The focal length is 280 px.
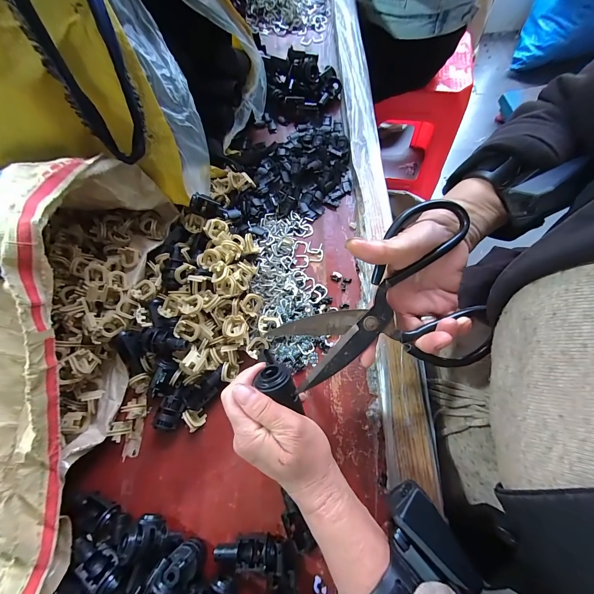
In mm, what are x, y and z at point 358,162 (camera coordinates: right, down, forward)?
(90, -196, 400)

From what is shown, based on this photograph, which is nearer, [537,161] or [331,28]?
[537,161]

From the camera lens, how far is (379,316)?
22.6cm

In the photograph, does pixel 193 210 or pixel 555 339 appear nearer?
pixel 555 339

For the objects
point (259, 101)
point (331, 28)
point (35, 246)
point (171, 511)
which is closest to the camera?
point (35, 246)

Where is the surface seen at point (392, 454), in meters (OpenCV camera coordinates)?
(0.094, 0.155, 0.273)

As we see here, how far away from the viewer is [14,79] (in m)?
0.239

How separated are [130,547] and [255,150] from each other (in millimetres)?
493

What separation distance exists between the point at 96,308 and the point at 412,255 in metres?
0.350

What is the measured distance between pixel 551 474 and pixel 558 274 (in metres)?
0.111

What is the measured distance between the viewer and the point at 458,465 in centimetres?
27.5

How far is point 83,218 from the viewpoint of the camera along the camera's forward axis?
1.148 ft

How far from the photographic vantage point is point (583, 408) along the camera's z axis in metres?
0.137

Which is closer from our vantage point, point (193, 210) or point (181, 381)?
point (181, 381)

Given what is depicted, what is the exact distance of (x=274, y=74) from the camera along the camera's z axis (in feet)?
1.549

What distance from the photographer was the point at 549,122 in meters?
0.232

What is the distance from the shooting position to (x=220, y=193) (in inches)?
15.13

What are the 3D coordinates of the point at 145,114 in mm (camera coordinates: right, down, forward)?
(-160, -193, 291)

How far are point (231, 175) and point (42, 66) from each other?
0.632ft

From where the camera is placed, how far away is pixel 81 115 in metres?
0.270

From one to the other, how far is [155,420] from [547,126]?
454 mm

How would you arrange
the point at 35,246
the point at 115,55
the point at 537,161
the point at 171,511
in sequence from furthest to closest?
1. the point at 171,511
2. the point at 115,55
3. the point at 537,161
4. the point at 35,246

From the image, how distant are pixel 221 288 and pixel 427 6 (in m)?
0.725
